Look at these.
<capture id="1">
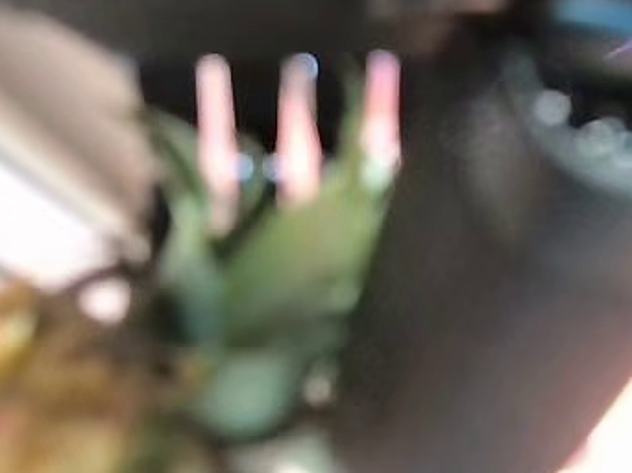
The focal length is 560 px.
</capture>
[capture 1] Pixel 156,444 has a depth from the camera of 7.8 centimetres.
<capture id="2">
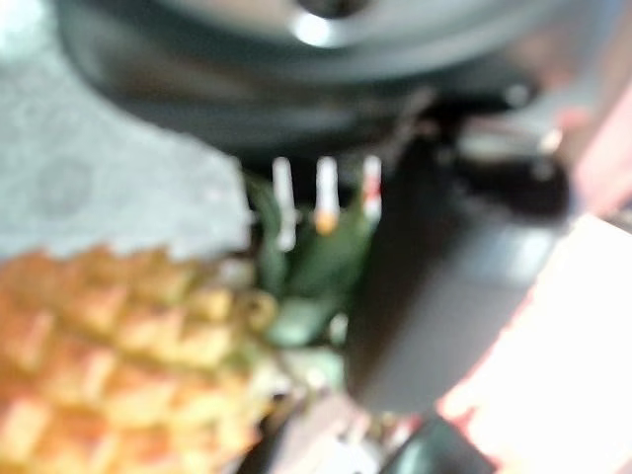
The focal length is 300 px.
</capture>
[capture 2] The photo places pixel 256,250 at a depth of 10.5 centimetres.
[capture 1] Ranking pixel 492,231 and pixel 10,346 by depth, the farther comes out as pixel 10,346.
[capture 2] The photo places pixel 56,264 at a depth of 8.5 centimetres.
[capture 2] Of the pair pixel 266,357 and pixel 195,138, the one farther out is pixel 266,357.
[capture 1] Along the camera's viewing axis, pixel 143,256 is 8.8 centimetres out.
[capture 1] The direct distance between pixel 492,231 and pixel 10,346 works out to 6.6 centimetres.
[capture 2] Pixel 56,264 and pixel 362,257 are 8.7 centimetres apart.
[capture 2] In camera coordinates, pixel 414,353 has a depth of 6.5 centimetres.
